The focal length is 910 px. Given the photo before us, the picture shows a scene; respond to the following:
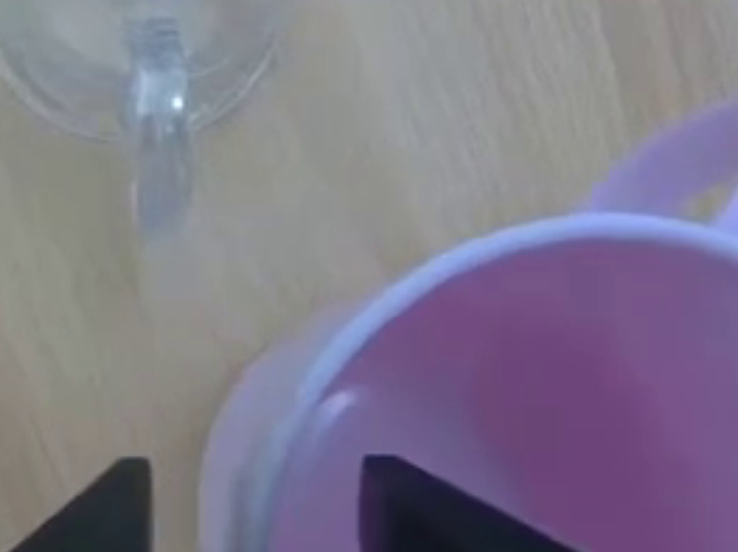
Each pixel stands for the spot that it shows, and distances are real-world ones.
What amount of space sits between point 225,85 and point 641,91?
0.291 feet

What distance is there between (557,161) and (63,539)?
0.15 m

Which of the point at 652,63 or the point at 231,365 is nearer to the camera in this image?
the point at 231,365

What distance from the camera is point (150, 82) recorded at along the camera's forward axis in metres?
0.18

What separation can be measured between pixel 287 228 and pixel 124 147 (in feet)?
0.12

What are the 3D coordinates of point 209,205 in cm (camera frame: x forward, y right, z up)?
(18.6, -3.3, 1.4)

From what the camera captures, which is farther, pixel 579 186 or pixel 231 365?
pixel 579 186

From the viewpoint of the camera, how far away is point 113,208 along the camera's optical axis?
182 mm

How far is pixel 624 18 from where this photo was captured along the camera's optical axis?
0.701ft

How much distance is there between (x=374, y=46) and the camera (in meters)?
0.20

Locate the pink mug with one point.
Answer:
[615, 522]

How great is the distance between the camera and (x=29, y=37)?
180 millimetres

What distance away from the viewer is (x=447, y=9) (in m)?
0.20

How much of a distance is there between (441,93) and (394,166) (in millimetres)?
19

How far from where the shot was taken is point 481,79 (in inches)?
8.04

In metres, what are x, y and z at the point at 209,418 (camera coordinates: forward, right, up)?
(0.182, -0.033, -0.029)

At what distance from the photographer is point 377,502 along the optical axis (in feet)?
0.33
